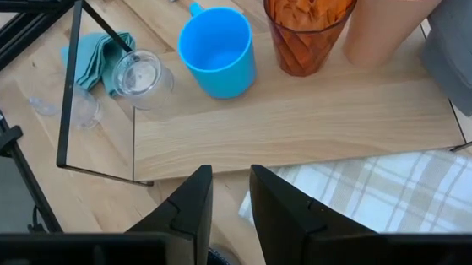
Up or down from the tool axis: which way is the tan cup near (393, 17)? Up
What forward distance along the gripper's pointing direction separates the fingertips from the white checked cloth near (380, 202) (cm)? 17.6 centimetres
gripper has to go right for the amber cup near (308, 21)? Yes
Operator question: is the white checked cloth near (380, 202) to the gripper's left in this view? No
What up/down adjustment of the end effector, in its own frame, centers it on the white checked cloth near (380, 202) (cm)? Down: 14.1 centimetres
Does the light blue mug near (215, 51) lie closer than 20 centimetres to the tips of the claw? No
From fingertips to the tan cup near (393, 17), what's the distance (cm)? 25.1 centimetres
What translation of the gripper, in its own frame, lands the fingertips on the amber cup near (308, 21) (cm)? Right: 11.5 centimetres / up: 6.1 centimetres / forward: 28.0 centimetres
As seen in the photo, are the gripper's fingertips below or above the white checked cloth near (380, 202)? Above
